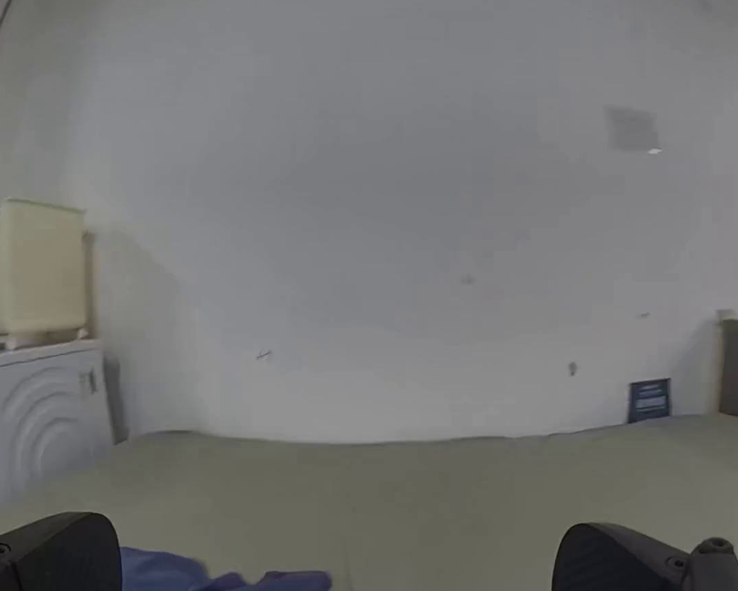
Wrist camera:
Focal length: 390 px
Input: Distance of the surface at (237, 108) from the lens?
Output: 123.6 centimeters.
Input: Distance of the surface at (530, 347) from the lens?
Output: 112.7 centimeters.
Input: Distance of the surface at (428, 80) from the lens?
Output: 117.9 centimeters.
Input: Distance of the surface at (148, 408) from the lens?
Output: 124.3 centimeters.
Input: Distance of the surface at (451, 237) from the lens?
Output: 116.1 centimeters.
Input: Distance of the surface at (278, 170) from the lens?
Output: 121.5 centimeters.
